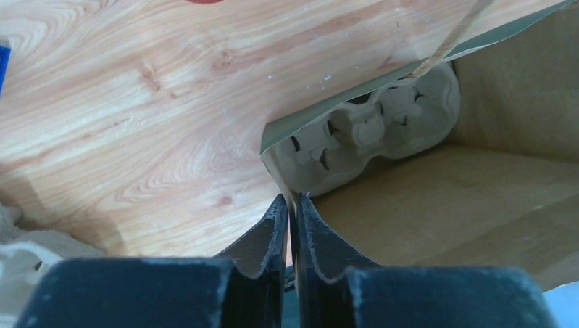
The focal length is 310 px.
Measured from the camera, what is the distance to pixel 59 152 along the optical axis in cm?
37.6

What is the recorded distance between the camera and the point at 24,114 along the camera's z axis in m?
0.366

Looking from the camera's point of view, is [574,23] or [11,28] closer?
[574,23]

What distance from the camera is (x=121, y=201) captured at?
39.1 cm

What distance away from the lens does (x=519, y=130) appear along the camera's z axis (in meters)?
0.263

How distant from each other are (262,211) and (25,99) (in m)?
0.305

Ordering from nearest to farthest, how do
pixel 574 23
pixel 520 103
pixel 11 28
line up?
pixel 574 23 → pixel 520 103 → pixel 11 28

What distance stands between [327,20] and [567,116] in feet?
0.838

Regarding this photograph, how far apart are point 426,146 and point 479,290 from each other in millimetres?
373

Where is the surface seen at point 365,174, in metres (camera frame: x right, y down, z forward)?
(0.096, 0.013, 0.394)

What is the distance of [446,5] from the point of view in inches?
14.73

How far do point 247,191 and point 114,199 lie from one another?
163 millimetres

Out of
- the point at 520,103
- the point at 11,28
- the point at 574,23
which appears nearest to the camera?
the point at 574,23

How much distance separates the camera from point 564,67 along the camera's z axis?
208 millimetres

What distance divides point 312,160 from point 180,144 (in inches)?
6.38

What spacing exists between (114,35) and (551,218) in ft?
1.424

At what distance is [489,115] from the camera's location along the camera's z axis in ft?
0.984

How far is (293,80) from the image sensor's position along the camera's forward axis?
378 millimetres

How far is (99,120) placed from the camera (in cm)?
37.2

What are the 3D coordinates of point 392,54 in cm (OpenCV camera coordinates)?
(12.7, -13.4, 38.1)

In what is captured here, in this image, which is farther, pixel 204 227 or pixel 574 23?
pixel 204 227

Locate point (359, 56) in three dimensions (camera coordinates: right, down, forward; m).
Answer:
(0.085, -0.131, 0.379)

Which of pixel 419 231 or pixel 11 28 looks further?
pixel 11 28
